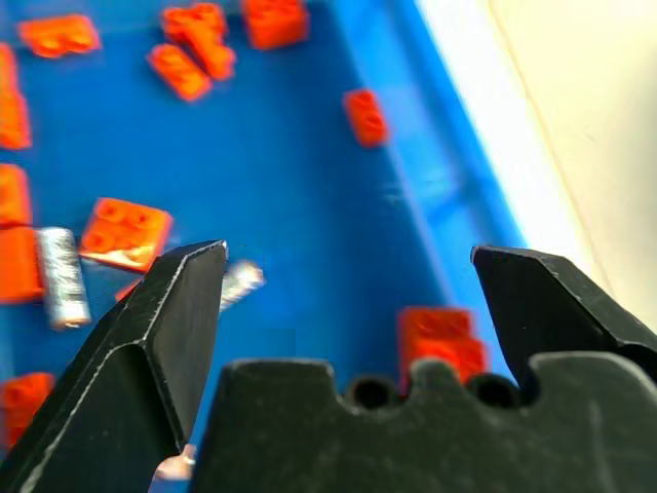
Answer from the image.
(1) For my depth test, please say which of the point at x=306, y=131 and the point at x=588, y=332 is the farther object.
A) the point at x=306, y=131 B) the point at x=588, y=332
Solution: A)
(2) depth check: the point at x=366, y=249 beyond the point at x=569, y=210?
A) Yes B) No
Solution: B)
(3) Give me the depth of the point at x=172, y=63.
A) 5.6 centimeters B) 21.8 centimeters C) 11.1 centimeters
Solution: B)
(4) In this photo, does the point at x=172, y=241 lie less than 8 centimeters from the point the shot was taken from?
A) No B) Yes
Solution: A)
(5) I want to know how far the point at x=76, y=53 is from the camera.
A) 151.0 centimeters B) 79.5 centimeters C) 22.0 centimeters D) 41.8 centimeters
Solution: C)
